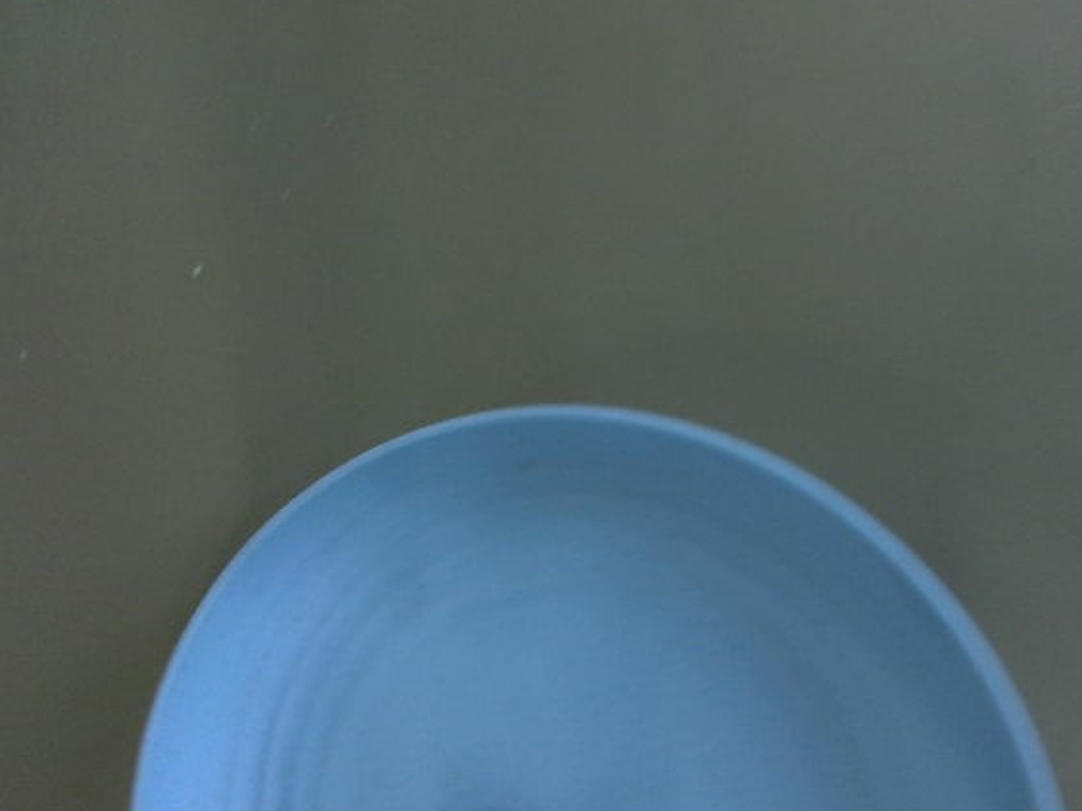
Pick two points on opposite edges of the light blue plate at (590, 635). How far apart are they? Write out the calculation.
Physical size ≈ 19.1 cm
Edge pixels: (185, 636), (979, 636)
Size in pixels = 979 - 185 = 794 px
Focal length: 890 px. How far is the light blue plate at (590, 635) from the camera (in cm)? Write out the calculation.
Depth = focal length * physical size / size in pixels = 890 * 19.1 / 794 = 21.4 cm
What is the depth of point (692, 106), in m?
0.223
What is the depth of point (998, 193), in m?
0.206
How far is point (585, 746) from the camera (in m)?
0.221
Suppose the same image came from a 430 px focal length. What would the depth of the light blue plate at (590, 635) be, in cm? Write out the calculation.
Depth = focal length * physical size / size in pixels = 430 * 19.1 / 794 = 10.3 cm
